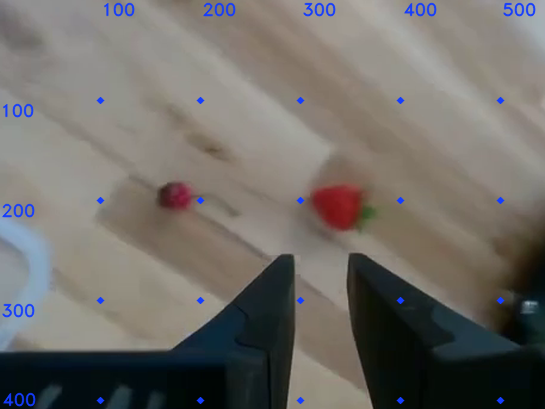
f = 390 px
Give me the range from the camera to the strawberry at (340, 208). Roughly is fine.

26 cm

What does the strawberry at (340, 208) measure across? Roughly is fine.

3 cm

